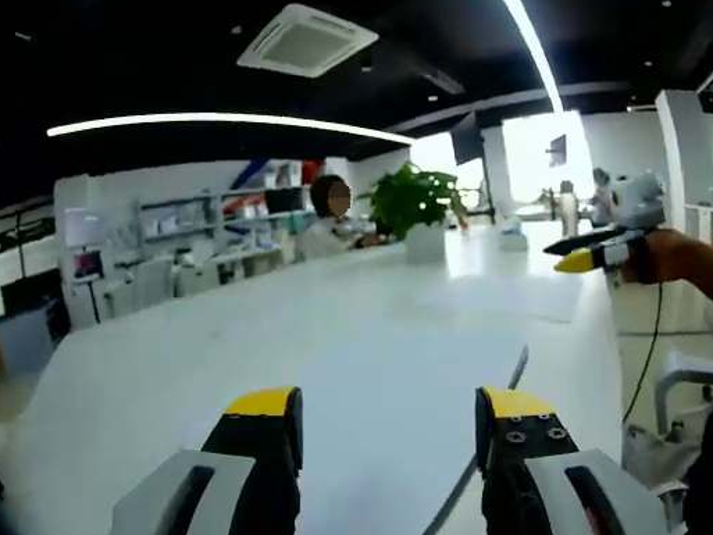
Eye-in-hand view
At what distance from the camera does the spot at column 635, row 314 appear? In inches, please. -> Estimated at 61.7 inches.
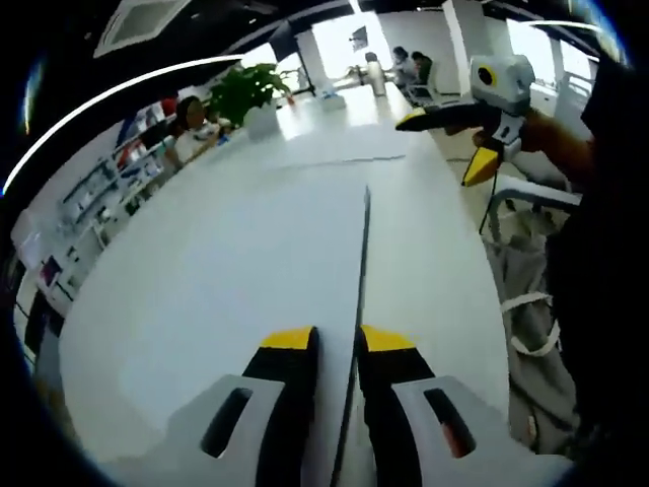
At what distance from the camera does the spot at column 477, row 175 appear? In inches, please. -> Estimated at 6.4 inches.
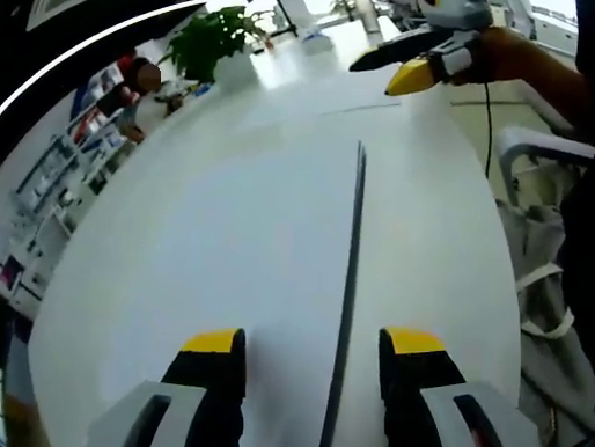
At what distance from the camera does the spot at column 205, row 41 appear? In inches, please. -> Estimated at 22.0 inches.
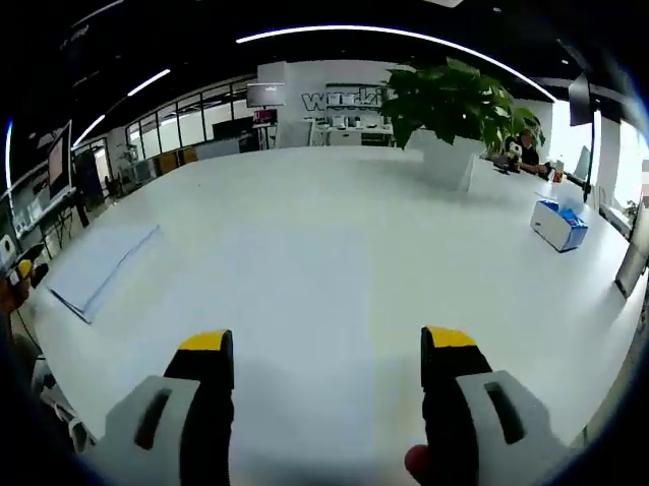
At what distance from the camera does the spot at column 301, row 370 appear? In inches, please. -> Estimated at 4.9 inches.
